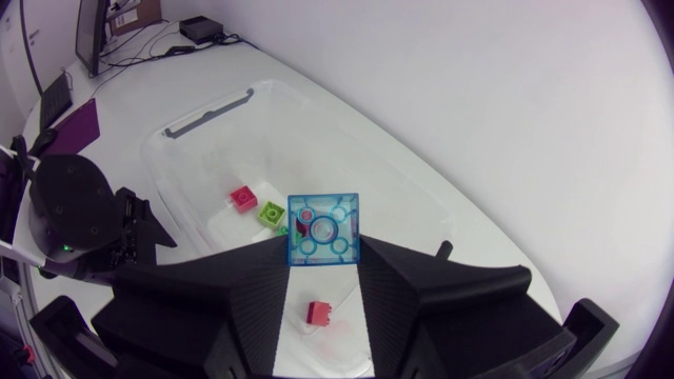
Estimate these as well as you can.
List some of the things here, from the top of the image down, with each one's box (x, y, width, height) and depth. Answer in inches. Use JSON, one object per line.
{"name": "clear plastic bin", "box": [143, 80, 311, 296], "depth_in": 13.0}
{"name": "red toy block", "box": [230, 186, 28, 27], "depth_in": 13.6}
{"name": "green toy block", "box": [258, 201, 27, 29], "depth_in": 13.7}
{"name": "red toy block", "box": [306, 301, 26, 25], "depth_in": 10.1}

